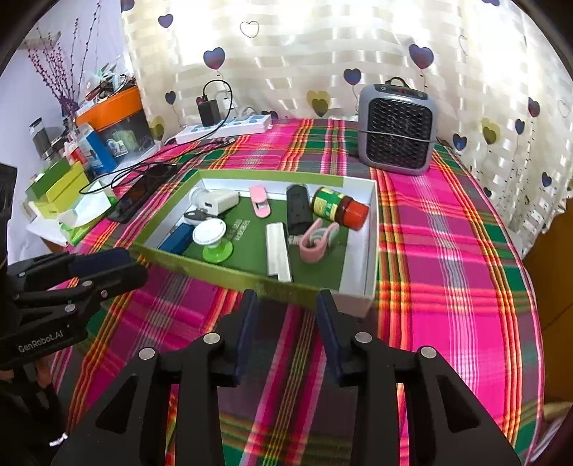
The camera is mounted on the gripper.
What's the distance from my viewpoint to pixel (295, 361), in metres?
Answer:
Depth: 0.146 m.
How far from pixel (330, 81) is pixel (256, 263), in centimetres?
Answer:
Estimated: 47.2 cm.
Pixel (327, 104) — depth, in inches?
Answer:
That's 18.5 in.
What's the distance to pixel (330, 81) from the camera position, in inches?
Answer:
It's 16.5 in away.
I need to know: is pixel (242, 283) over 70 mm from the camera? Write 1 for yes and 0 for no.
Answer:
1
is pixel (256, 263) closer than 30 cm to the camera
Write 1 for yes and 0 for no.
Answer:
1
